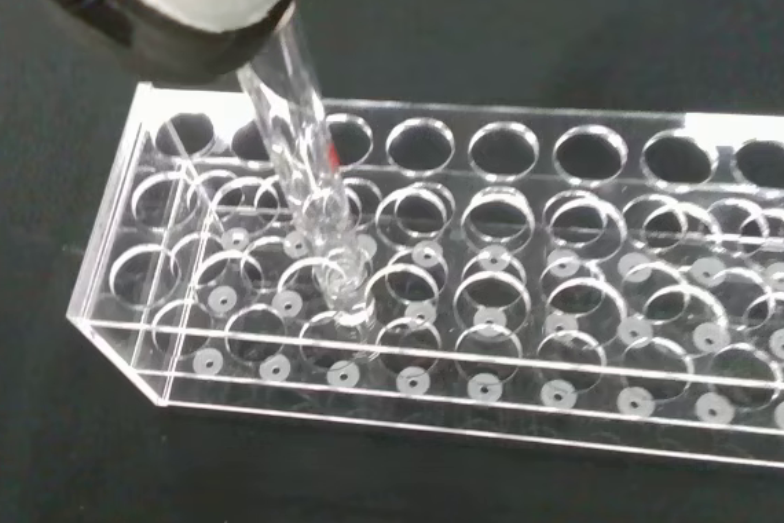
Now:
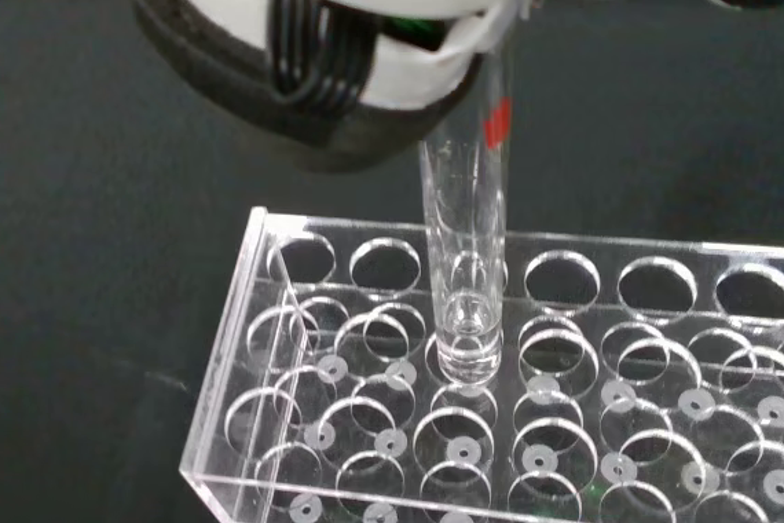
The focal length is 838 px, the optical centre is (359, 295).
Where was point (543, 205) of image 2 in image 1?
[439, 83]
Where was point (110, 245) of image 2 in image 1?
[29, 130]
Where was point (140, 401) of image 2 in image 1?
[59, 273]
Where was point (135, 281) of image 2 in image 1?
[53, 164]
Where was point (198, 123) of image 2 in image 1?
hidden
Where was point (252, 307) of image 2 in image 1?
[137, 176]
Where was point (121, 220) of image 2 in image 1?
[39, 106]
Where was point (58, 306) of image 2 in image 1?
out of view
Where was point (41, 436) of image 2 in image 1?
out of view
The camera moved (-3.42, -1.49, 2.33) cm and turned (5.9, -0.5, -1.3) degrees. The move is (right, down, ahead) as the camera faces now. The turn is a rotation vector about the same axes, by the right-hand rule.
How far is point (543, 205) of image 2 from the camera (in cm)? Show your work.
Same point in image 1: (439, 83)
Lens distortion: small
Without the rotation = (439, 83) rotated by (-5.9, 0.5, 1.3) degrees = (448, 175)
Shift in x = 448 - 543 = -95 px
Pixels from centre = 448 - 359 = 89 px
Depth = (focal length * move right - pixels from centre * move ahead) / shift = (838 * (-3.42) - 89 * 2.33) / (-95) = (-2865.96 - 207.37) / (-95) = -3073.33 / (-95) = 32.4 cm
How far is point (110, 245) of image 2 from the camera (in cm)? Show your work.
Same point in image 1: (29, 130)
Lens distortion: small
Without the rotation = (29, 130) rotated by (-5.9, 0.5, 1.3) degrees = (45, 211)
Shift in x = 45 - 110 = -65 px
Pixels from centre = 45 - 359 = -314 px
Depth = (focal length * move right - pixels from centre * move ahead) / shift = (838 * (-3.42) - (-314) * 2.33) / (-65) = (-2865.96 - (-731.62)) / (-65) = -2134.34 / (-65) = 32.8 cm
